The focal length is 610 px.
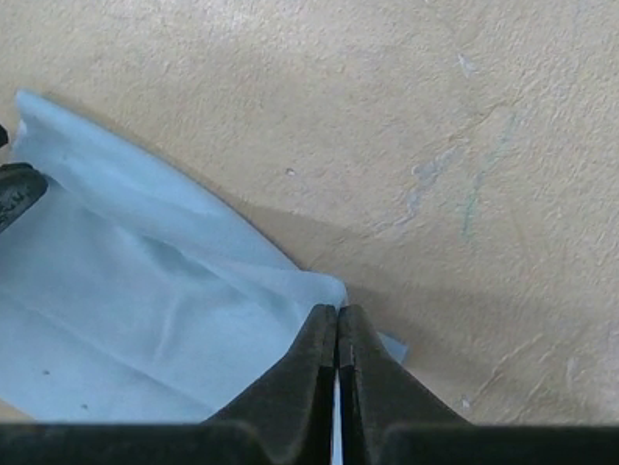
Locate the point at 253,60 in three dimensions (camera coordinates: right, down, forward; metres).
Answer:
(-0.014, -0.045, 0.163)

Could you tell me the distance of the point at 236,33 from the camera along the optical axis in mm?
162

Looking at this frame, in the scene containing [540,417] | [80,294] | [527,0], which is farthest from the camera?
[80,294]

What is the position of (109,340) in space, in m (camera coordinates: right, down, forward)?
(-0.063, 0.034, 0.195)

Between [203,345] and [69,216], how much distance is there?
0.183 feet

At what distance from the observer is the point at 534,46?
14.2 cm

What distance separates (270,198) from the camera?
0.170m

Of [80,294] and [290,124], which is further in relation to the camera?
[80,294]

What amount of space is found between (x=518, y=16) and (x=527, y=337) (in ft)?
0.264

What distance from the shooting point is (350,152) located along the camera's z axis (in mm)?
161

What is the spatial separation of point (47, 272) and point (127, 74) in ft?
0.223

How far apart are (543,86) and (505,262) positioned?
4.4cm

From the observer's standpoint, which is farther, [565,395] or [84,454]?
[565,395]

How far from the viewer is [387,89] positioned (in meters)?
0.154

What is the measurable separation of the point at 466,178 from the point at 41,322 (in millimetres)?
141

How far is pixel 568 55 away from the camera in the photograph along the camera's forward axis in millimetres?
141

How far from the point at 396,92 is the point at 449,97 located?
0.013 m

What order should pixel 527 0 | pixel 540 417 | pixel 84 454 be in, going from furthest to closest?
pixel 540 417 > pixel 527 0 > pixel 84 454

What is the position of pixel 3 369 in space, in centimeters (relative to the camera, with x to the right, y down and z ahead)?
(-10.4, 4.6, 21.1)

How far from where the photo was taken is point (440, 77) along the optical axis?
0.492 ft

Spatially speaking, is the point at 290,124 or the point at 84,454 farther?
the point at 290,124

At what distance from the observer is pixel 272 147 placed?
6.56 inches

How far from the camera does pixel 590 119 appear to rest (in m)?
0.142
